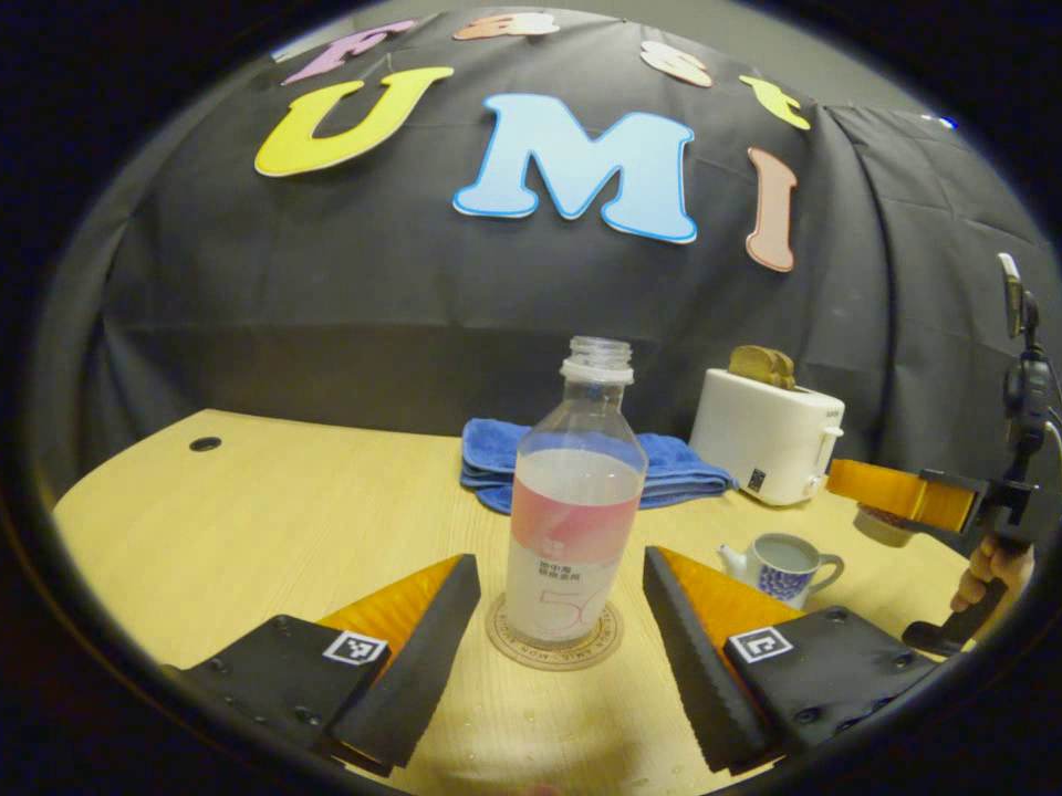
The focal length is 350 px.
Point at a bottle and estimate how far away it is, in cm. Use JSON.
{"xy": [579, 471], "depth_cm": 13.6}
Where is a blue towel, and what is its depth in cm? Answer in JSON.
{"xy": [682, 479], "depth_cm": 41.7}
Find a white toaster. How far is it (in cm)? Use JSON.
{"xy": [766, 432], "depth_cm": 40.0}
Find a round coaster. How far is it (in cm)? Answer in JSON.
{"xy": [579, 656], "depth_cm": 17.2}
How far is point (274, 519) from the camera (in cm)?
25.7
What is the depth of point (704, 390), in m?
0.52
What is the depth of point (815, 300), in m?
0.53
